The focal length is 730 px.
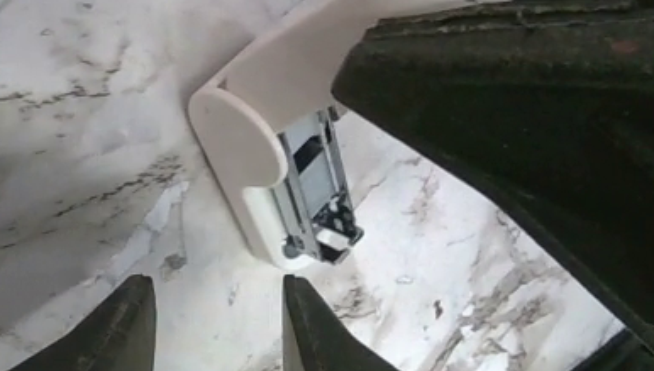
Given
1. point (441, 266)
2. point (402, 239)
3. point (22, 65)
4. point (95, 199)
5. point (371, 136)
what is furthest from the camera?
point (441, 266)

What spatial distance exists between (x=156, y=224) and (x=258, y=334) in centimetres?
5.6

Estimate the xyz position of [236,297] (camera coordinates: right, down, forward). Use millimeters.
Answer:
(-24, 29, 192)

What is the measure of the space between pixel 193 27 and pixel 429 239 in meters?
0.13

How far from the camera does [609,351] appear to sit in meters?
0.45

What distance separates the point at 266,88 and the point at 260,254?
62 millimetres

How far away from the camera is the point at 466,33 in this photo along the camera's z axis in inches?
3.74

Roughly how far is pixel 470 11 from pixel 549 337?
31.9 centimetres

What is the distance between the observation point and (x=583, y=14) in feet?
0.29

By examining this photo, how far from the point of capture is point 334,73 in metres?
0.12

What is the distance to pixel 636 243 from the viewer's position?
107mm

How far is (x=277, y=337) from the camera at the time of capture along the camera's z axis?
8.31 inches

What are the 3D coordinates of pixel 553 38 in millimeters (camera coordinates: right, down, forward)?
(26, -17, 88)

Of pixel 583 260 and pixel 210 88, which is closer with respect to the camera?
pixel 583 260

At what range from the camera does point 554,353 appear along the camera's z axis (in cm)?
39.7

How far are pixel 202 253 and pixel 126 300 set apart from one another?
0.06 m

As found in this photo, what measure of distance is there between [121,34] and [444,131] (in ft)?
0.23

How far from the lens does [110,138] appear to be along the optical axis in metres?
0.15

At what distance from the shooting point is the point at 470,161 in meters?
0.11

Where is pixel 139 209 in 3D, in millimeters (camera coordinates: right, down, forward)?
(-41, 5, 158)

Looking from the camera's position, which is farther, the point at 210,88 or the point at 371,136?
the point at 371,136

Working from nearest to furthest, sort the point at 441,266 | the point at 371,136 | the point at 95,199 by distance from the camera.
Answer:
the point at 95,199, the point at 371,136, the point at 441,266

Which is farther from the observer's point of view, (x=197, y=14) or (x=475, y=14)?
(x=197, y=14)
